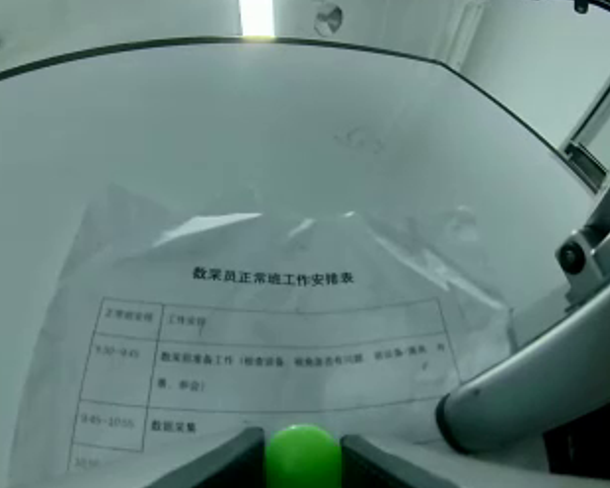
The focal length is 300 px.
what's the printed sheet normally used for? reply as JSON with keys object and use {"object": "printed work schedule", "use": "telling staff which tasks to do at which times"}
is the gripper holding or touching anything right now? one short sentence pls A round, bright green object is between the gripper's dark fingers at the bottom edge.
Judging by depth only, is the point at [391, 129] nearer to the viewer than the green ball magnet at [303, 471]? Nope
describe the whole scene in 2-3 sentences A sheet of paper printed with a Chinese work schedule table is up on a pale, glossy board, under a wrinkled, shiny clear cover. A round green object sits between dark gripper fingers at the bottom, and a silver metal tube with a bracket comes in from the right. A bright strip light shows at the top.
